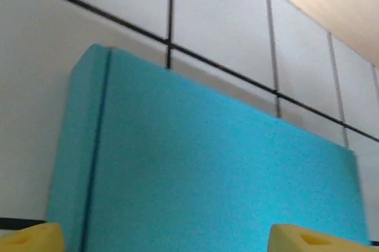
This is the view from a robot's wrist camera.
With respect to the gripper tips, the lateral displacement of the box at (211, 194) is 19 millimetres to the right.
The remaining forward travel before the fingers are even with the box at (211, 194) is 39 millimetres.
